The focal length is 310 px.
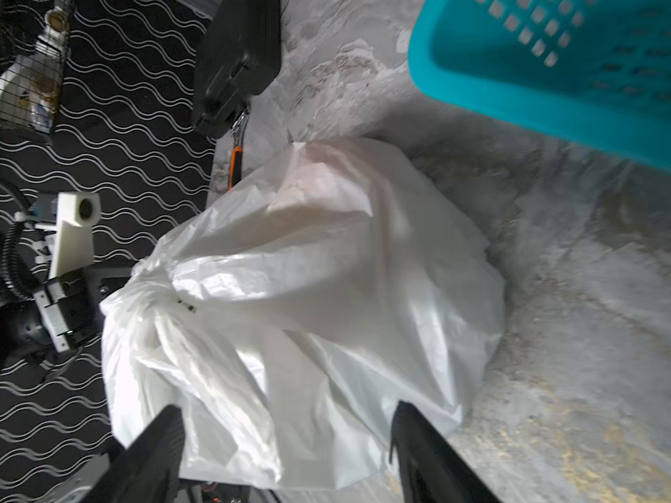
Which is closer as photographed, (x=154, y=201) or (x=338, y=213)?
(x=338, y=213)

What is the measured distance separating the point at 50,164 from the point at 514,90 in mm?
694

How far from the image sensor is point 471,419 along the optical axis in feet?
0.78

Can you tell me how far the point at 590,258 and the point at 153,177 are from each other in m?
0.70

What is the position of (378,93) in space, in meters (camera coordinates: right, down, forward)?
(0.042, -0.155, 0.336)

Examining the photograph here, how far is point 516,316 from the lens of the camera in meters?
0.23

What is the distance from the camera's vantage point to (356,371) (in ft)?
0.53

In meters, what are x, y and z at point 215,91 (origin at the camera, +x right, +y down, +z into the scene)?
(-0.216, -0.266, 0.530)

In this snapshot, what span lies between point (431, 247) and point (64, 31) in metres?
0.58

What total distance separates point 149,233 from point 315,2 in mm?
510

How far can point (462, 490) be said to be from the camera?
6.9 centimetres

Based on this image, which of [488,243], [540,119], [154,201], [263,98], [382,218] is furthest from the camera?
[154,201]

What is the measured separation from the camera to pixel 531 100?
0.14 m

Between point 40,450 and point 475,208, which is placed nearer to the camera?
point 475,208

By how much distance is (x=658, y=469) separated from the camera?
0.589 ft

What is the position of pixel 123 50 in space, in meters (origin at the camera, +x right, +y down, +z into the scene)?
(-0.421, -0.372, 0.559)

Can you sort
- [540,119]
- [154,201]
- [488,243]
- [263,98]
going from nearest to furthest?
[540,119]
[488,243]
[263,98]
[154,201]

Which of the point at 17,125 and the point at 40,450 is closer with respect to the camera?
the point at 17,125

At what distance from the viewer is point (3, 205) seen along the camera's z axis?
1.499 ft

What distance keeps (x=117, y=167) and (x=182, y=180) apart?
131 millimetres

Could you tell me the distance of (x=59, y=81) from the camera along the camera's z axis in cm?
41.0

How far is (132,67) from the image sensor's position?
575mm

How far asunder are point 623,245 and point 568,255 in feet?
0.08
